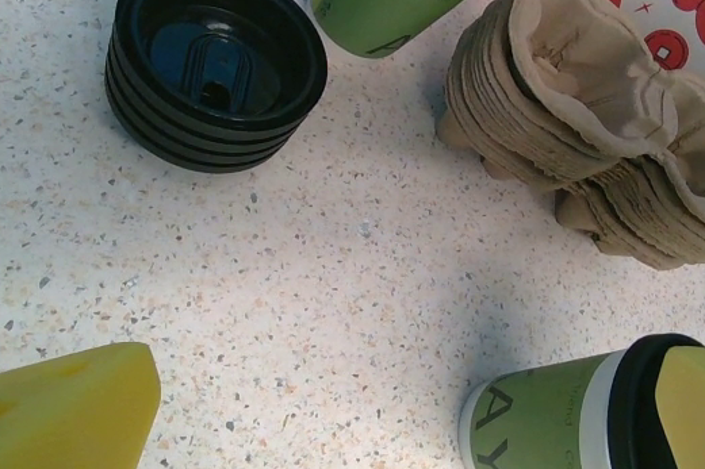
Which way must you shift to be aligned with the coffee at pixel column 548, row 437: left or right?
right
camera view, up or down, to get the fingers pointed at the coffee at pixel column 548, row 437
down
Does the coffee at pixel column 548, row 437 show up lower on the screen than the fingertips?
yes
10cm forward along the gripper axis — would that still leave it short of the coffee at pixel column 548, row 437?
no
